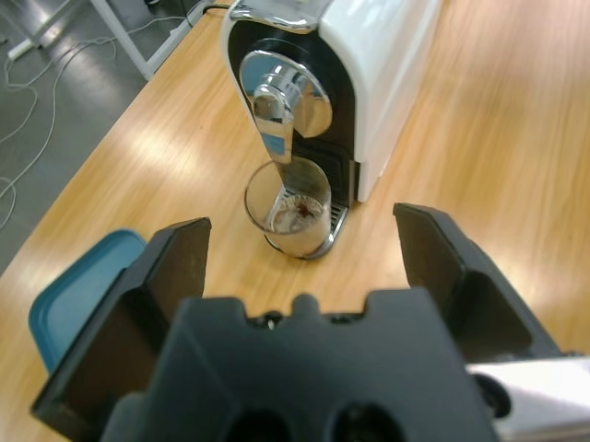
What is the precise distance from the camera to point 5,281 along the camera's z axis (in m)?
0.36

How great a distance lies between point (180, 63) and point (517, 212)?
1.778 feet

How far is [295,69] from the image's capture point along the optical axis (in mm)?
152

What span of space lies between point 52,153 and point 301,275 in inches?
76.47

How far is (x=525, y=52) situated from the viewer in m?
0.37

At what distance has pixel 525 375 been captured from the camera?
47mm

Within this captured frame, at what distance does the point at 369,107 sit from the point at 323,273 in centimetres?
18.5

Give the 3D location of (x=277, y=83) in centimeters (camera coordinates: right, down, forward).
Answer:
(-1.4, -9.0, 15.7)

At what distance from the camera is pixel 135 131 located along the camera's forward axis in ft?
1.39

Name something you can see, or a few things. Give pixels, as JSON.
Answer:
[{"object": "little dark coffee", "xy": [300, 215]}]

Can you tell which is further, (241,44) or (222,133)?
(222,133)

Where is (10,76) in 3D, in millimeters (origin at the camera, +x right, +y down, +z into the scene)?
(-2127, -1187, 1880)

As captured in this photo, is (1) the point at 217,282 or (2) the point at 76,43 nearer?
(1) the point at 217,282

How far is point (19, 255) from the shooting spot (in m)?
0.38

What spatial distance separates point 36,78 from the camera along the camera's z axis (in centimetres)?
181.1

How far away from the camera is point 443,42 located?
0.40 m

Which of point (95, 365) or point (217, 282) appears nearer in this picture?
point (95, 365)

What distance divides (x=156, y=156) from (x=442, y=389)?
0.45 meters
